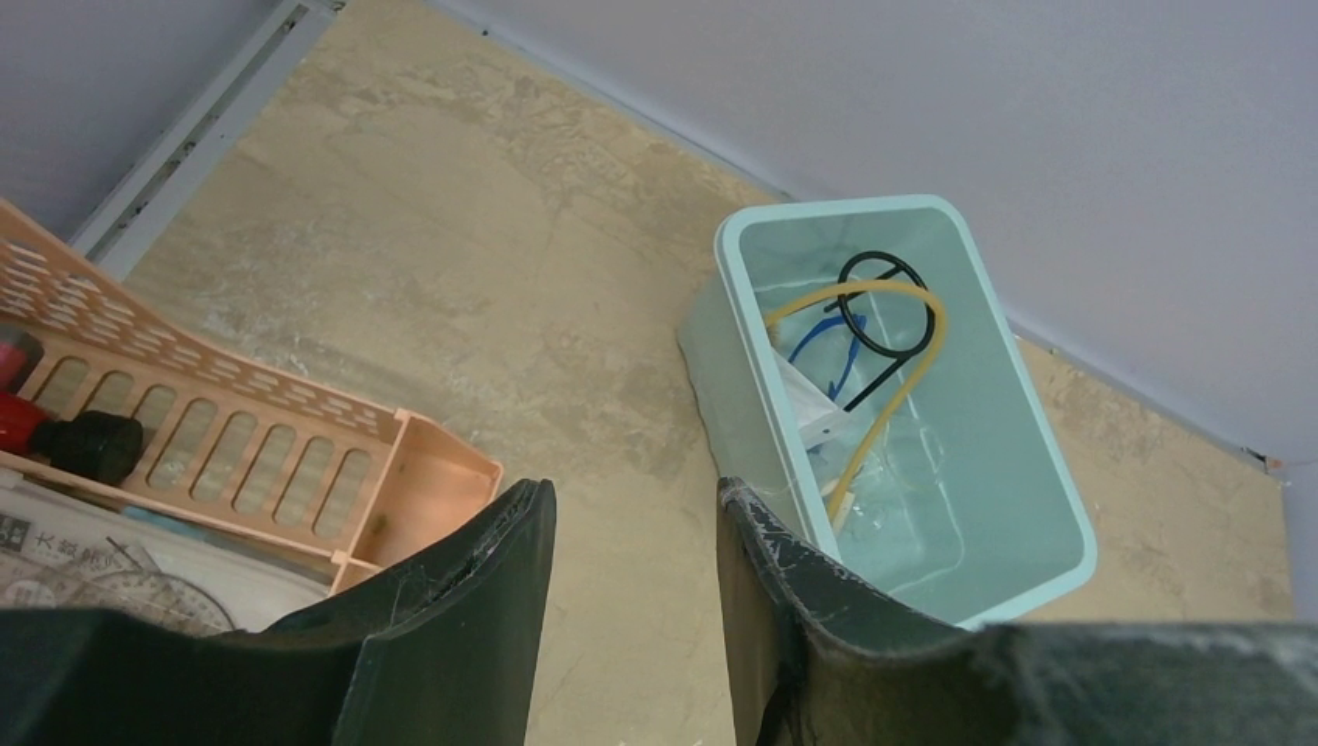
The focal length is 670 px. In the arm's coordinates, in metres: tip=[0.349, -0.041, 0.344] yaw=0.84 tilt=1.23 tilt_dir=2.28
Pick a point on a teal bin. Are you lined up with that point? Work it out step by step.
Teal bin: pixel (1020, 373)
Going straight down, the gripper lands at: (476, 588)
Error right in the image ≈ 0.343 m
Error up in the image ≈ 0.145 m
Image right, in the arm's axes = (cos(yaw), sin(yaw)) = (cos(0.84), sin(0.84)) = (0.667, 0.745)
Image up, in the arm's axes = (-sin(yaw), cos(yaw)) = (-0.745, 0.667)
Move = error right × image right + error up × image up = 0.343 × (0.667, 0.745) + 0.145 × (-0.745, 0.667) = (0.121, 0.352) m
New position = tip + move = (0.349, -0.041) + (0.121, 0.352) = (0.470, 0.311) m
Length of the move = √(0.121² + 0.352²) = 0.372 m
Lined up (within 0.02 m)? 0.372 ≥ 0.02, so no
